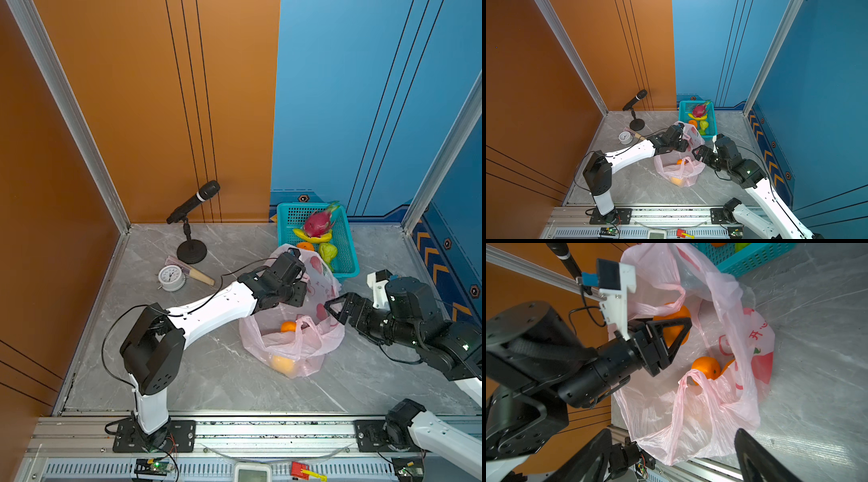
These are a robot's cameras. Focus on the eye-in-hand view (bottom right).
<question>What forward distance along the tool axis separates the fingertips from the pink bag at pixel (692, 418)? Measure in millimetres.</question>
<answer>98 millimetres</answer>
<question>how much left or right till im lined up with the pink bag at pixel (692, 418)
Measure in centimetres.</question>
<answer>3.6 centimetres to the right</answer>
